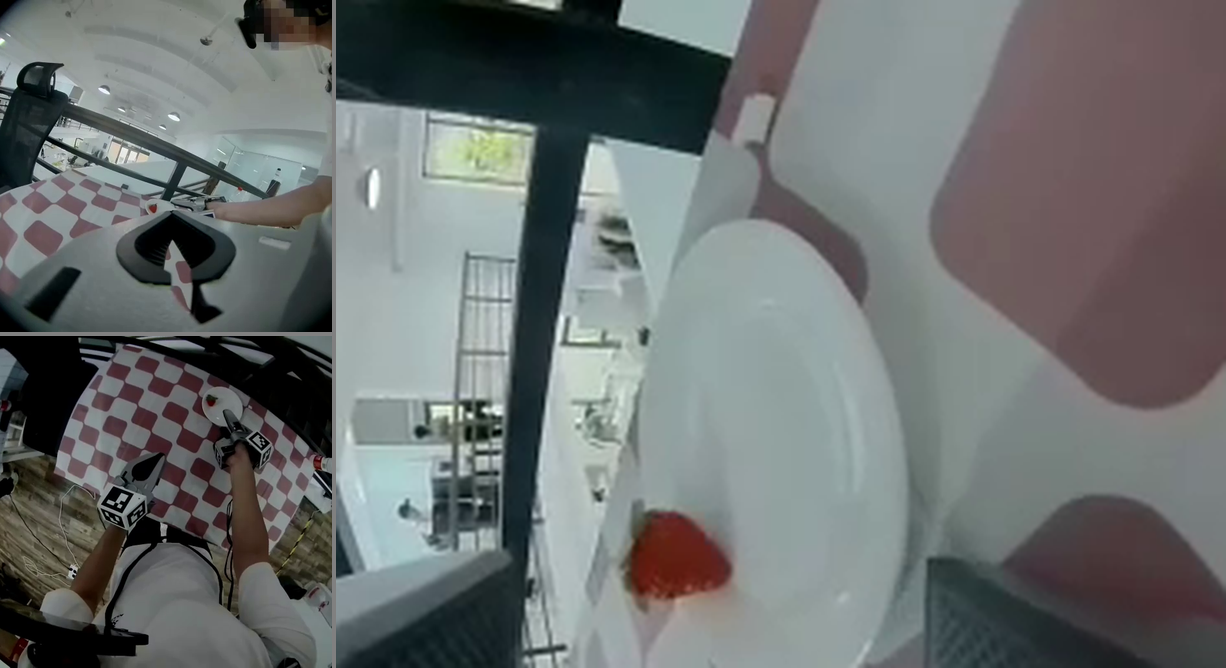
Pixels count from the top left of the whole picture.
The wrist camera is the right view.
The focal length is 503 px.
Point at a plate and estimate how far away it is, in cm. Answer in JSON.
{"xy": [793, 420], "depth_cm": 15.7}
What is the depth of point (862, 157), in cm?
13.3
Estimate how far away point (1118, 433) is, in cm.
7.2
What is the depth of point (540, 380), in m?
0.39
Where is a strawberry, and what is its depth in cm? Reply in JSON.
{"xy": [680, 556], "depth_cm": 14.7}
